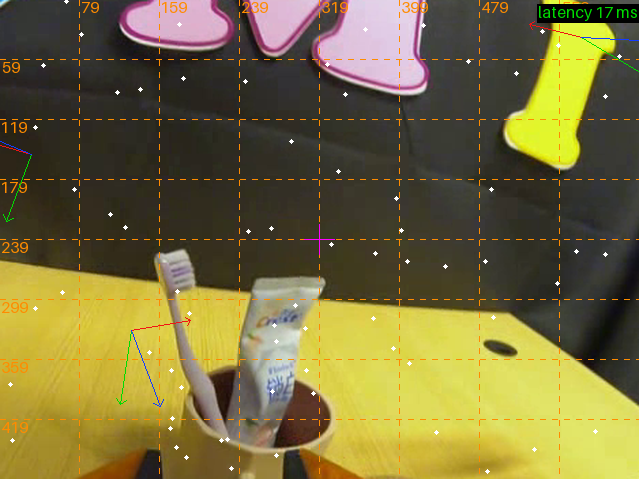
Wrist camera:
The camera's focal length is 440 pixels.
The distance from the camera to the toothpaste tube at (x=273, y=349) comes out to 198 millimeters.
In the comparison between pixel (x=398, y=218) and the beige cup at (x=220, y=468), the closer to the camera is the beige cup at (x=220, y=468).
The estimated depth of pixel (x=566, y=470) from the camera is 306 millimeters.
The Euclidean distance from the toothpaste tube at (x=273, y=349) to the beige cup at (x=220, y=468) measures 72 millimeters.
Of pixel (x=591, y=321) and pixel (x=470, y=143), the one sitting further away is pixel (x=591, y=321).
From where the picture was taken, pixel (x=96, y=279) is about 499 millimeters away.
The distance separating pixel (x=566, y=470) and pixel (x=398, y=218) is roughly 407 millimeters.
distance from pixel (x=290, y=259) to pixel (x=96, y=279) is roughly 256 millimeters
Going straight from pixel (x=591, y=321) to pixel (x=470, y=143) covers 567 millimeters.
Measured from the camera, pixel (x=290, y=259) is 569 millimeters away.
